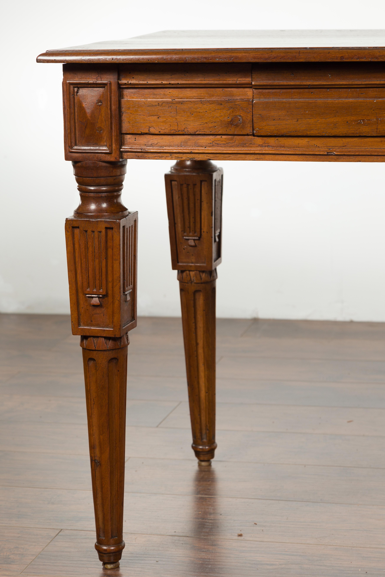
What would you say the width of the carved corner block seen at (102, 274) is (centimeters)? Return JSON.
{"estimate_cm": 10.0}
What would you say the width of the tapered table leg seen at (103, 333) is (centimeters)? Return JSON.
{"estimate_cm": 9.2}
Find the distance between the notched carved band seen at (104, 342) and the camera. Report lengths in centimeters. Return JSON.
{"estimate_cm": 161.4}
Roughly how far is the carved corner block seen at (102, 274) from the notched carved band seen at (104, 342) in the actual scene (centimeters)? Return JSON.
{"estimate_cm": 10.6}
